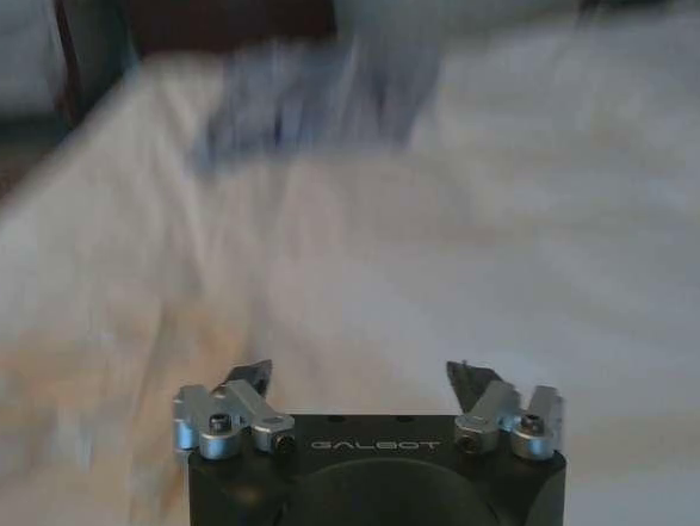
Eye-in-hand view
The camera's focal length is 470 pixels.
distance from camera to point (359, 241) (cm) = 59
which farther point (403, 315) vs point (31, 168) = point (31, 168)
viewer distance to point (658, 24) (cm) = 106
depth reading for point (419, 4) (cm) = 294
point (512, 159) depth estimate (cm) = 73
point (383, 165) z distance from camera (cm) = 77
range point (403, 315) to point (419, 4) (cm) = 300
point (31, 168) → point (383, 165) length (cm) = 251
